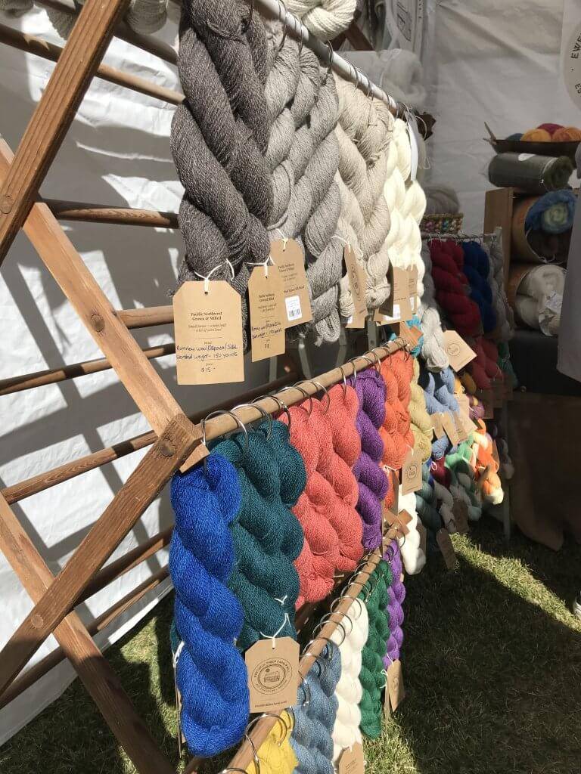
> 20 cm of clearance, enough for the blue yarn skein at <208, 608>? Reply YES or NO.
YES
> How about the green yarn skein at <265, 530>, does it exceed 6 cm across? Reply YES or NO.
YES
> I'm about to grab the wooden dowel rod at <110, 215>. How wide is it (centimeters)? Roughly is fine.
2 cm
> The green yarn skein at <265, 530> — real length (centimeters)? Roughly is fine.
24 cm
